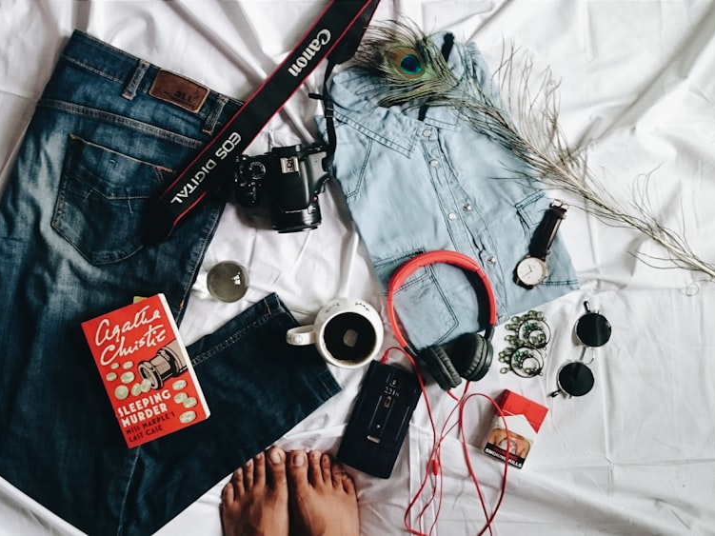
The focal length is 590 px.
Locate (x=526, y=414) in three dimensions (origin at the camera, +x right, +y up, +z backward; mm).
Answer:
(320, -278, -1141)

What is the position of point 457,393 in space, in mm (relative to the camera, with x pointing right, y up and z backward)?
(190, -241, -1144)

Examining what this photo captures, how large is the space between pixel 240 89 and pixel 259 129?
12cm

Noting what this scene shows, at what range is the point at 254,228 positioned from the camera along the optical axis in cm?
112

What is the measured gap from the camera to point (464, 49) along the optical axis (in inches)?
45.2

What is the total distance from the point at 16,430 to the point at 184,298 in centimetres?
39

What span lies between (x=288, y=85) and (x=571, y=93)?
1.83 ft

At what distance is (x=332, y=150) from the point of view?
108 centimetres

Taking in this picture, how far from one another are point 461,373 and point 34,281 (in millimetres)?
796

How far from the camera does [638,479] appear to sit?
3.78ft

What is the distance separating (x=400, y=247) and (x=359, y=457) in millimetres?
412

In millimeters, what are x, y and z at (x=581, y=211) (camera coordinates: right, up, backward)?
(433, 109, -1173)

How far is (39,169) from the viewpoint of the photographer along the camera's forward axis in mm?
1035

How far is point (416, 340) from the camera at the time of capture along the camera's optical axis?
1124 millimetres

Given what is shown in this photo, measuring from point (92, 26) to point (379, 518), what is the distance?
1.09 metres

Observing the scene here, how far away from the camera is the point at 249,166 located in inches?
40.6

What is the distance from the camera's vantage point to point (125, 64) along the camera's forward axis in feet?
3.50

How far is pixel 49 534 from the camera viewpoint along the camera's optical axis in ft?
3.46
